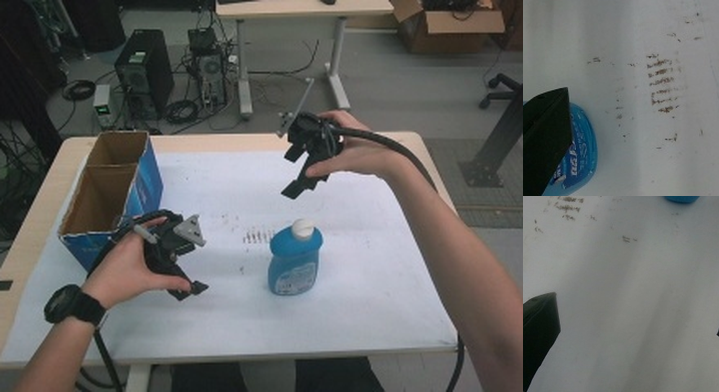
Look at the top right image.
[INFO] nearer of the point at column 572, row 171 and the point at column 709, row 50: point at column 572, row 171
[INFO] distance from camera to the point at column 534, row 73 (inches): 12.0
[INFO] the point at column 610, row 121 distance to camera (inches): 11.1
[INFO] measured depth of the point at column 641, row 92 (inches): 11.1
[INFO] sensor-to-point at column 633, row 194 distance (inches): 10.5
[INFO] viewer distance to the point at column 527, row 84 (inches): 12.0
